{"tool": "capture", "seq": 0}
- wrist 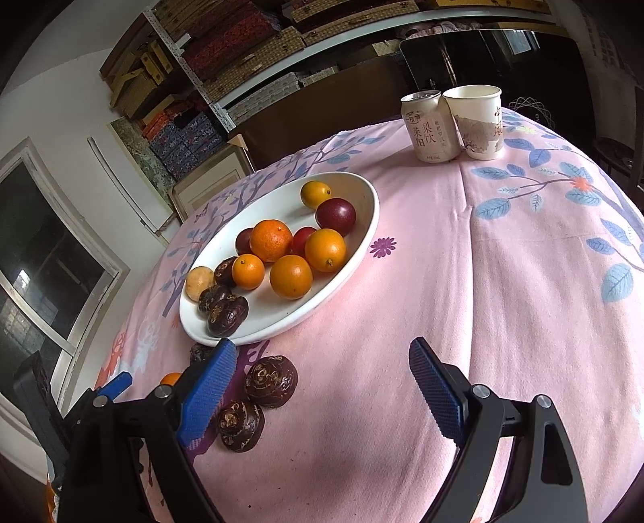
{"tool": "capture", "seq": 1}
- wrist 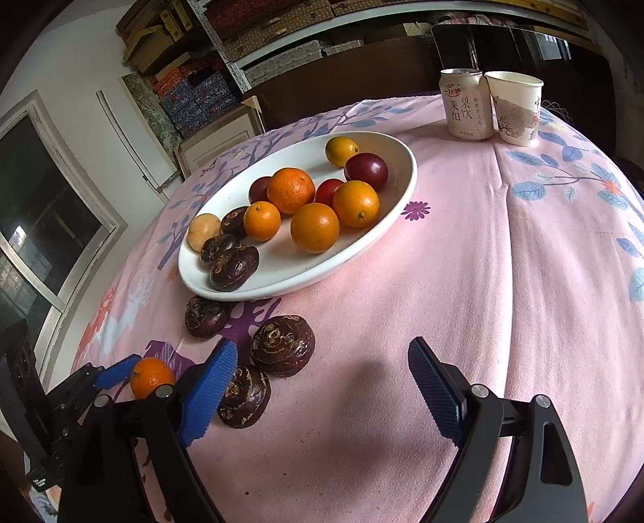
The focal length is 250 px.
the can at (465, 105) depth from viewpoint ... 20.0 cm
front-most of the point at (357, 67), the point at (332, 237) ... The point at (332, 237)
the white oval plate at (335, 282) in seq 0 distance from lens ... 17.0 cm
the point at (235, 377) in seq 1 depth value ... 13.6 cm
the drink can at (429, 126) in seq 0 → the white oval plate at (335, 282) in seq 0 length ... 22.4 cm
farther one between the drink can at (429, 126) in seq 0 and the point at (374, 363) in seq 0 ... The drink can at (429, 126) in seq 0
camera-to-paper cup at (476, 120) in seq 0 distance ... 19.3 cm
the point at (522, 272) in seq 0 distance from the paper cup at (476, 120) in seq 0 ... 17.8 cm
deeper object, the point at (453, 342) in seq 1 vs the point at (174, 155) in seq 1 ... The point at (174, 155) in seq 1
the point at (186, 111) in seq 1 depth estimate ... 110.6 cm
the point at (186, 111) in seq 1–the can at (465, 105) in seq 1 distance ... 157.8 cm
